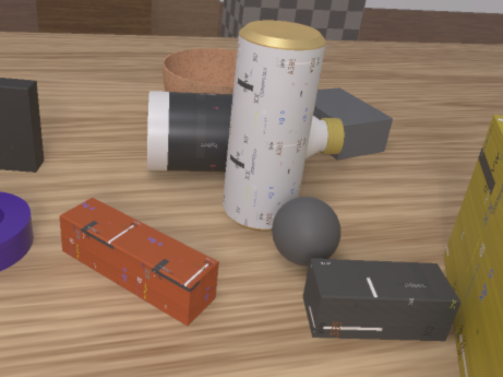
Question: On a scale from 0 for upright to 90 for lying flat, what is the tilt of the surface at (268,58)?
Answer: 0°.

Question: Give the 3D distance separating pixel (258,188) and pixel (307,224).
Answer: 1.8 in.

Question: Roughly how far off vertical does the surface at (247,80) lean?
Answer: 0°.

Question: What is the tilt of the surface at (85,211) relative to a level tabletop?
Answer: 0°.

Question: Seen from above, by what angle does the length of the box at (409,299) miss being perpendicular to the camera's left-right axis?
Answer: 82°.

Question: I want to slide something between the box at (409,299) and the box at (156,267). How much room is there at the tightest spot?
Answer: 2.0 in.

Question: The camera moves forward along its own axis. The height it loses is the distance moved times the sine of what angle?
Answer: 32°.

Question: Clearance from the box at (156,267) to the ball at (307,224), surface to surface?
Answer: 1.8 in.

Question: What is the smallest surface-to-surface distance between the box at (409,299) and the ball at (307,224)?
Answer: 0.6 in.

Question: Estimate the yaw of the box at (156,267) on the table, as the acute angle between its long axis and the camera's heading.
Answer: 63°.

